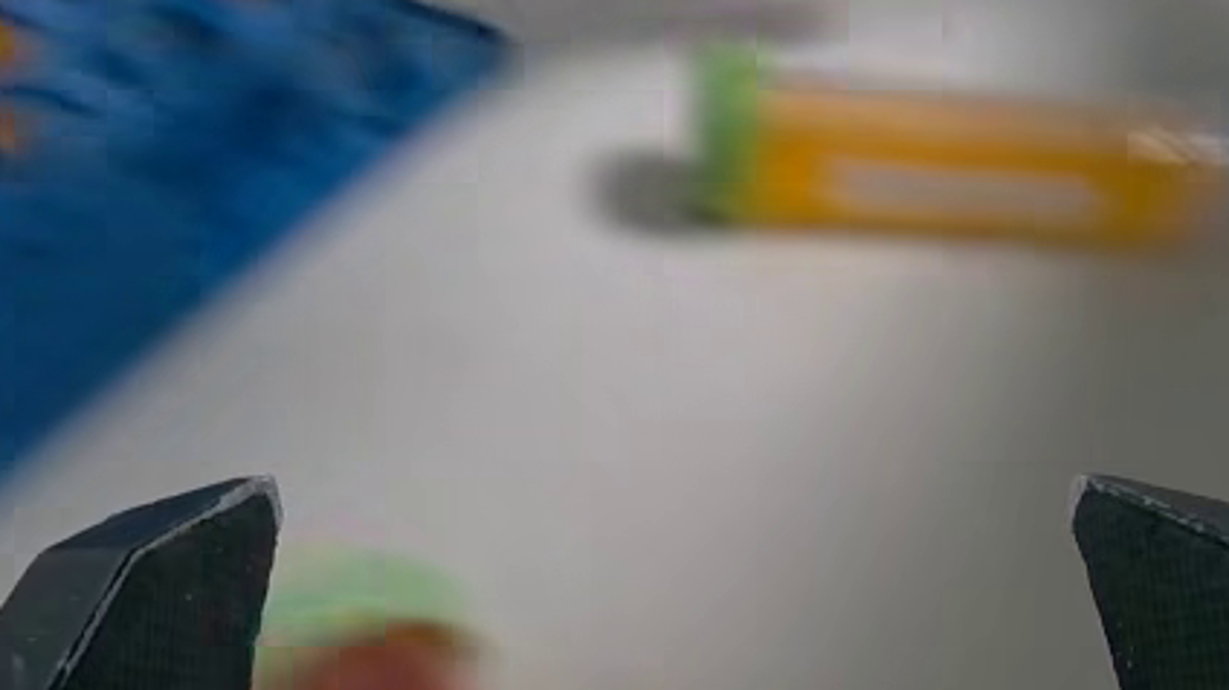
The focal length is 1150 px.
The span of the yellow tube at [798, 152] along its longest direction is 11 centimetres.
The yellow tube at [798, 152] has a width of 3 centimetres.
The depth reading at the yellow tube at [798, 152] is 24 centimetres.
